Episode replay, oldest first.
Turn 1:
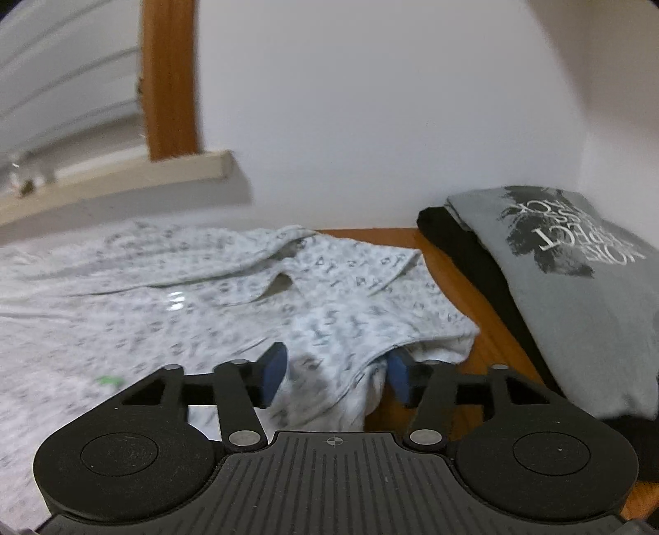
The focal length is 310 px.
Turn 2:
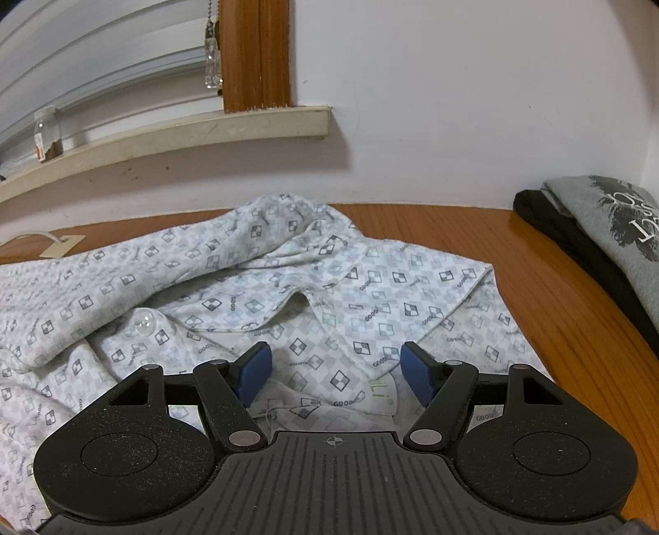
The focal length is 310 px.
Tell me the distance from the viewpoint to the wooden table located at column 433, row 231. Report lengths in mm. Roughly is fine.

It's roughly 302 mm from the lens.

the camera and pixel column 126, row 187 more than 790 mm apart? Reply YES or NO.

NO

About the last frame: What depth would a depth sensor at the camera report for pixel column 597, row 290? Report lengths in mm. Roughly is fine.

About 218 mm from the camera.

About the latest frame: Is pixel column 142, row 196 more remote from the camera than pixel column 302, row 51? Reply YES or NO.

YES

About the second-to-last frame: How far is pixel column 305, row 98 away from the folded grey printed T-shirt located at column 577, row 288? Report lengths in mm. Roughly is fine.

My estimate is 345 mm.

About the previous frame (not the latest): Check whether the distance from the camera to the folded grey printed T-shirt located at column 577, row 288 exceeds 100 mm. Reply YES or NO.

YES

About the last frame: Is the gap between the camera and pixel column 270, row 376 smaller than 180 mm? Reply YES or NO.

YES

